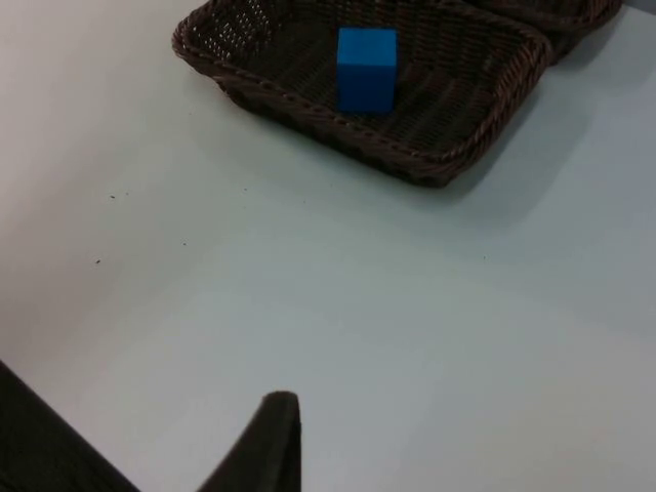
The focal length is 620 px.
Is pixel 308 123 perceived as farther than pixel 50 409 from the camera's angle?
Yes

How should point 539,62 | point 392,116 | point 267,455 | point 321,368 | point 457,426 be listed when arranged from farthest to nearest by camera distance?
1. point 392,116
2. point 539,62
3. point 321,368
4. point 457,426
5. point 267,455

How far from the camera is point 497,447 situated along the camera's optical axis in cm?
38.5

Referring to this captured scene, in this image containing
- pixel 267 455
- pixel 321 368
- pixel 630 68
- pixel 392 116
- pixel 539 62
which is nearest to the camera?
pixel 267 455

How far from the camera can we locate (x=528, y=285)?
0.455 meters

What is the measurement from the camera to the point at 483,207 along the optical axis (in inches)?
19.71

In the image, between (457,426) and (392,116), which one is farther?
(392,116)

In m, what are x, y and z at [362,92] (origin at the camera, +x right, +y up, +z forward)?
(0.030, 0.146, 0.533)

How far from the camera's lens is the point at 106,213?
0.506 metres

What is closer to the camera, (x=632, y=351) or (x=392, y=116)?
(x=632, y=351)

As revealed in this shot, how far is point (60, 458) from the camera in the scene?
0.388 m

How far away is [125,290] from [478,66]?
36.0 centimetres

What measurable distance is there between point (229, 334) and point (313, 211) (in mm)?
127

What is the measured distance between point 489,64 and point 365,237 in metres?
0.207

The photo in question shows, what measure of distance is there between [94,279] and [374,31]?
307 mm

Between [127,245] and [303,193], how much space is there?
0.145 m

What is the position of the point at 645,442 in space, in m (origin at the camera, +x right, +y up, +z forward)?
(0.194, -0.109, 0.385)

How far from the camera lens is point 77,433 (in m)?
0.397

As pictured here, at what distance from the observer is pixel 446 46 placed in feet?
1.879

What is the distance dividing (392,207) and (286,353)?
15.4 centimetres

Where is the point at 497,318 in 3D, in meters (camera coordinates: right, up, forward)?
(0.120, -0.038, 0.439)

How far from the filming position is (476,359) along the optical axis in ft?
1.380

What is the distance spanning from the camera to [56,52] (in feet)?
2.084
